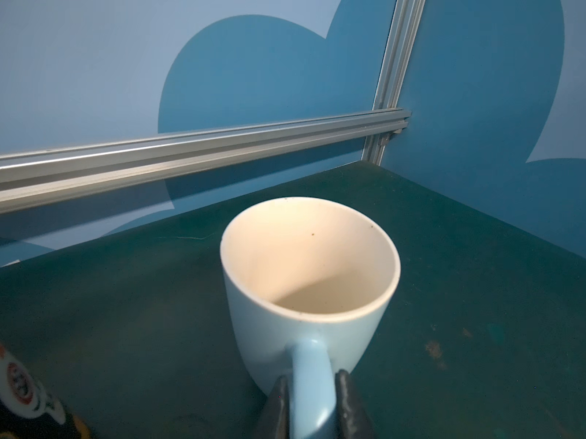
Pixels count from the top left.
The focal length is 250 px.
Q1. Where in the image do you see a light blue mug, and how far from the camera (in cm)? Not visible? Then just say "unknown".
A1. (x=308, y=326), 8.3 centimetres

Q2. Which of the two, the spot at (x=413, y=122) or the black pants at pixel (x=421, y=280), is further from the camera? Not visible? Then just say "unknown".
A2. unknown

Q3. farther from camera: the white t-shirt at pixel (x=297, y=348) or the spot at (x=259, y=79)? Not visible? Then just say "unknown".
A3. unknown

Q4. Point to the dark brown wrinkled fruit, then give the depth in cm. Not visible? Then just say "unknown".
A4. unknown

